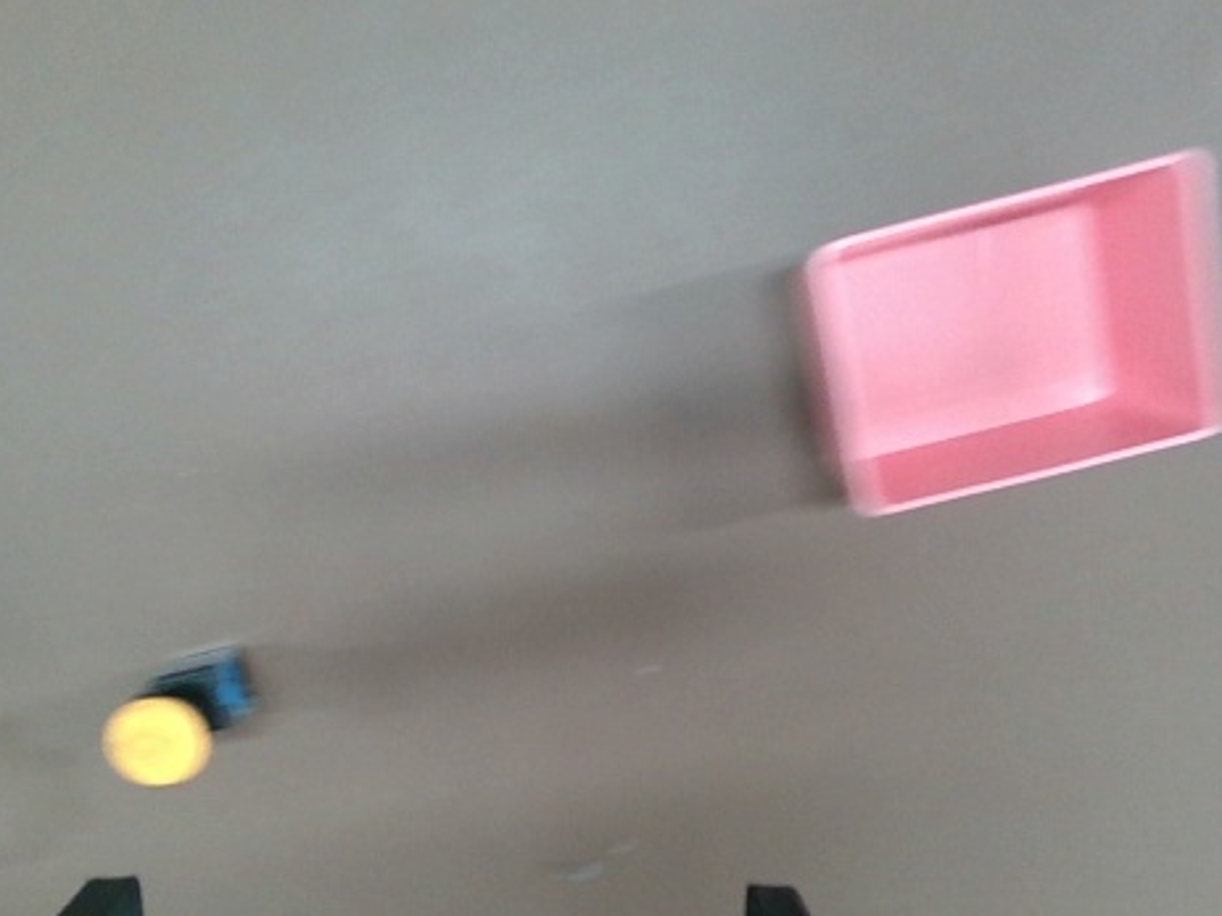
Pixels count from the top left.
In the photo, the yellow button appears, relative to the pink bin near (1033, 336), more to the left.
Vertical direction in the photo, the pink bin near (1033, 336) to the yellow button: down.
